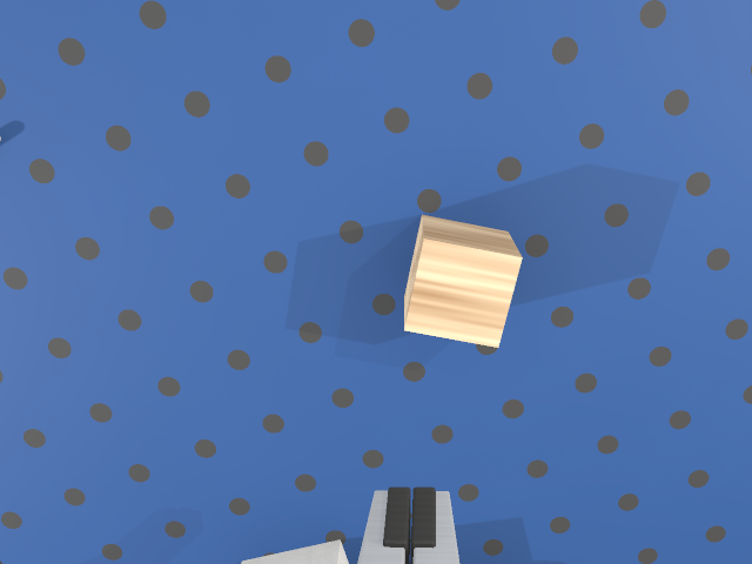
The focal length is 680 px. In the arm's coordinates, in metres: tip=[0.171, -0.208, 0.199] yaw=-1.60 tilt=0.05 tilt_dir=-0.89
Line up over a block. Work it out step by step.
Block: at (461, 281)
Going straight down, the gripper lands at: (409, 327)
Gap right in the picture ≈ 0.018 m
Gap up in the picture ≈ 0.033 m
Picture right, in the arm's axes = (cos(yaw), sin(yaw)) = (cos(-1.60), sin(-1.60)) = (-0.029, -1.000)
Picture up, in the arm's axes = (-sin(yaw), cos(yaw)) = (1.000, -0.029)
Move = gap right * picture right + gap up * picture up = 0.018 * (-0.029, -1.000) + 0.033 * (1.000, -0.029) = (0.032, -0.019) m
Target = tip + move = (0.171, -0.208) + (0.032, -0.019) = (0.203, -0.227) m
Length of the move = sqrt(0.032^2 + (-0.019)^2) = 0.037 m
Lined up already (within 0.02 m)? 0.037 >= 0.02, so no
